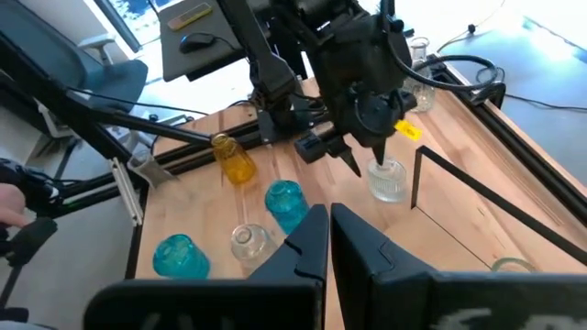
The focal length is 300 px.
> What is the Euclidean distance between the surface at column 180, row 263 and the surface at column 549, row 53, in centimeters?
237.5 cm
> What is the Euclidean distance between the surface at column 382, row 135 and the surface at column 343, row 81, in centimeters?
8.6 cm
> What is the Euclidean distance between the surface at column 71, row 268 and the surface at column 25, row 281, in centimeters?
30.9 cm
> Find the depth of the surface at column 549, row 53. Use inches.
72.2 in
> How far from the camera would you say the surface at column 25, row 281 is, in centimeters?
174.2 cm
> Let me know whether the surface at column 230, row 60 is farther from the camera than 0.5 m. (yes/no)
yes
